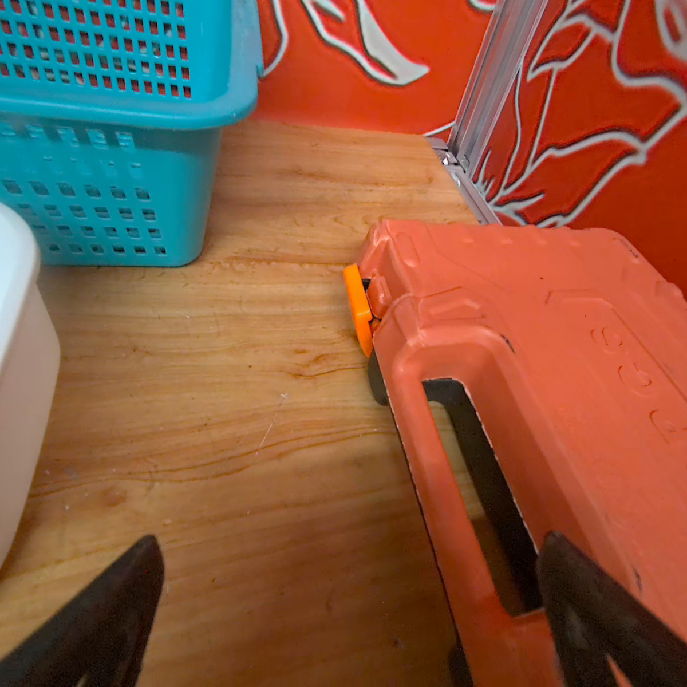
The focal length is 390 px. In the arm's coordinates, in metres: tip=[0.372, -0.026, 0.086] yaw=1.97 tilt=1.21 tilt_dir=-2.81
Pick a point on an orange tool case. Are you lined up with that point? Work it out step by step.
Orange tool case: pixel (652, 449)
Spot straight below the gripper: (319, 610)
Offset right in the image: about 0.124 m
Offset up in the image: about 0.047 m
Image right, in the arm's axes = (cos(yaw), sin(yaw)) = (cos(1.97), sin(1.97)) = (-0.389, 0.921)
Image up, in the arm's axes = (-sin(yaw), cos(yaw)) = (-0.921, -0.389)
Move = offset right * image right + offset up * image up = 0.124 * (-0.389, 0.921) + 0.047 * (-0.921, -0.389) = (-0.092, 0.096) m
New position = tip + move = (0.372, -0.026) + (-0.092, 0.096) = (0.280, 0.070) m
Length of the move = sqrt((-0.092)^2 + 0.096^2) = 0.133 m
Lined up (within 0.02 m)? 0.133 >= 0.02, so no
